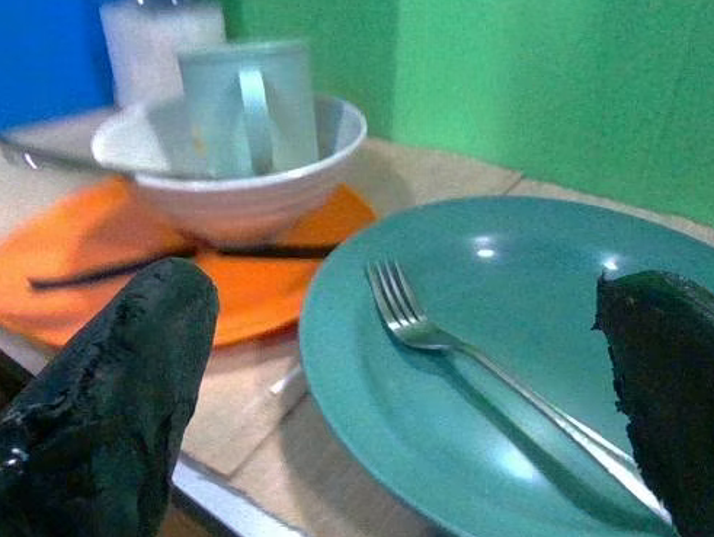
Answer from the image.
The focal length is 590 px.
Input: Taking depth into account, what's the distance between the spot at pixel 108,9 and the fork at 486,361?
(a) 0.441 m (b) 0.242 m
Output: (a)
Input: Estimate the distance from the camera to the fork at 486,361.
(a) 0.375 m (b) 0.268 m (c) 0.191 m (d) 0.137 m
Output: (b)
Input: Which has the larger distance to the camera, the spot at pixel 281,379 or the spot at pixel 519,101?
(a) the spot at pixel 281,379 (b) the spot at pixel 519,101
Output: (b)
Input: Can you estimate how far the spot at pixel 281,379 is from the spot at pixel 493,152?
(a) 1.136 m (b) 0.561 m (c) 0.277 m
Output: (c)
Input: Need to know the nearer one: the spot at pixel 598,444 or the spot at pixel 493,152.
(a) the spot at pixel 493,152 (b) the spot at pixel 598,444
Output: (b)
